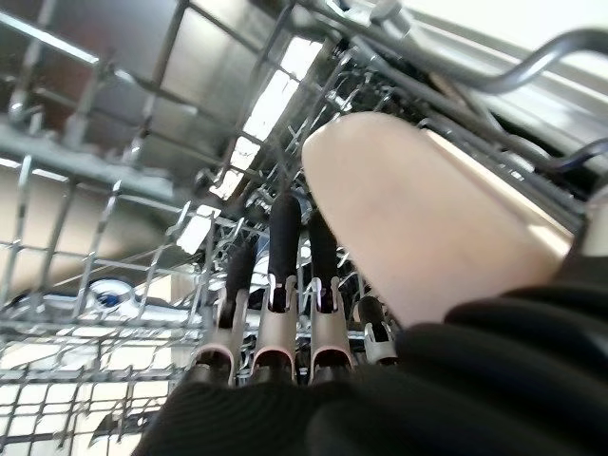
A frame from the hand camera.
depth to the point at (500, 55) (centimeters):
17.6
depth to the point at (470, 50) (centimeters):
19.5
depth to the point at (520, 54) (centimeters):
16.5
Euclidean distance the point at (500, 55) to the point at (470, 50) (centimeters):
2.4
